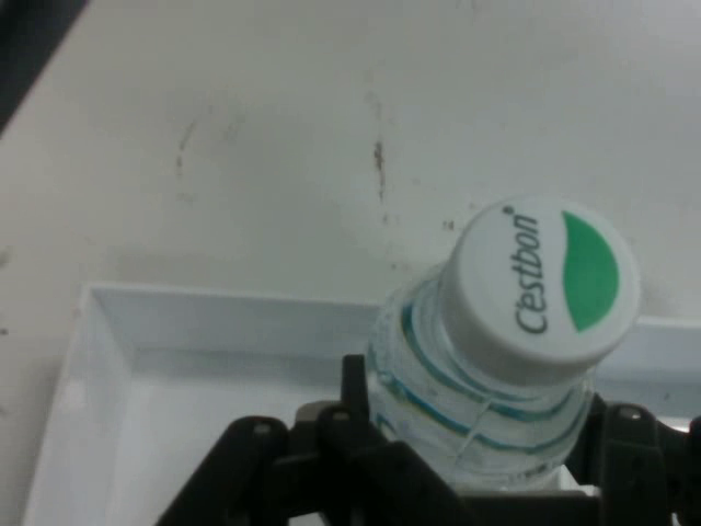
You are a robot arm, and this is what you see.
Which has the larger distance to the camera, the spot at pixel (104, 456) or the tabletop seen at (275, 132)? The tabletop seen at (275, 132).
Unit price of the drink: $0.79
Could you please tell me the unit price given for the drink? The unit price given for the drink is $0.79.
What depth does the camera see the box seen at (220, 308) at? Around 286 millimeters.
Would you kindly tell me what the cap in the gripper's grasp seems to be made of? It seems to be made of plastic.
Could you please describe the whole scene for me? A black gripper is around a clear plastic bottle with a white cap that has a green shape and the word "C'estbon" on it. Behind and below it is a white, shallow open container, resting on a pale surface with some dark scuffs and marks.
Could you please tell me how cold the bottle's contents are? I'm sorry, but I can't tell the temperature from a photo.
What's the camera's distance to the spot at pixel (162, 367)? Around 331 millimeters.
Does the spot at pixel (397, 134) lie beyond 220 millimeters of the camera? Yes.
